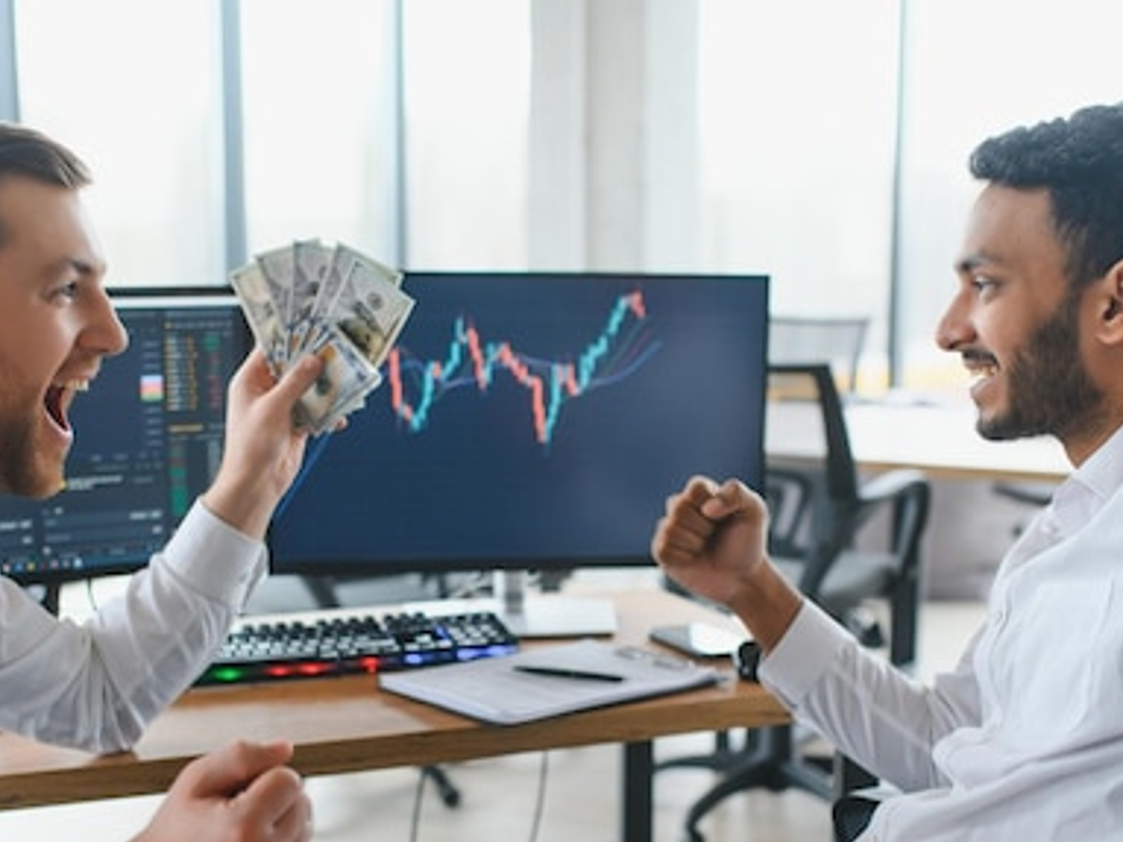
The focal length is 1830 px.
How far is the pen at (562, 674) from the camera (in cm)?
214.3
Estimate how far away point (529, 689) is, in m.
2.11
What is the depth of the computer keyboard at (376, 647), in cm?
225.4
